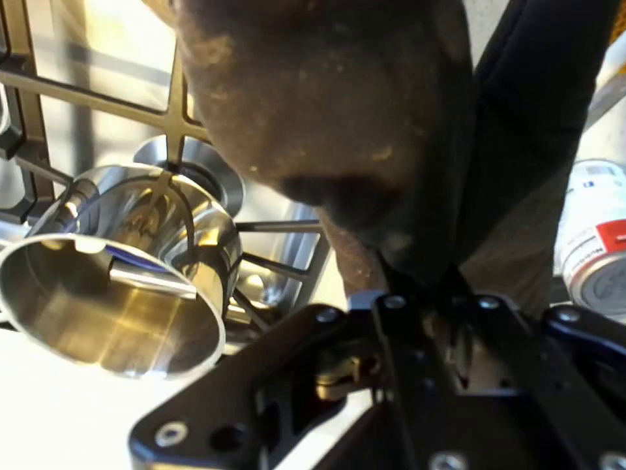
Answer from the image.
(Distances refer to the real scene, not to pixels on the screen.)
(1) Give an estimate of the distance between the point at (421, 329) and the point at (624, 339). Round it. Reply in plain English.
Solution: Taking depth into account, the point at (421, 329) and the point at (624, 339) are 5 cm apart.
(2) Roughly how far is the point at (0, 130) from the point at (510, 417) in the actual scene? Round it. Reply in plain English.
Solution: A straight line from the point at (0, 130) to the point at (510, 417) would be 47 cm long.
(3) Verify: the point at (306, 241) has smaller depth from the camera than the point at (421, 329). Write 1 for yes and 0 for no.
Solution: 0
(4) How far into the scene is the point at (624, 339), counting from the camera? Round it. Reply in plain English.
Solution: The range from the camera to the point at (624, 339) is 11 cm.
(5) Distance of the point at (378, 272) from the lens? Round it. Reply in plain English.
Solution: The range from the camera to the point at (378, 272) is 15 cm.
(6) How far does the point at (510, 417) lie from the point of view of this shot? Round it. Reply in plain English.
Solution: The range from the camera to the point at (510, 417) is 9 cm.
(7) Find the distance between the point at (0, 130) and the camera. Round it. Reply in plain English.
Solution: The point at (0, 130) is at a depth of 42 cm.
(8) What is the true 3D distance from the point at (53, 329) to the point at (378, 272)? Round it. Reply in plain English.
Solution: The segment joining the point at (53, 329) and the point at (378, 272) has a length of 35 cm.
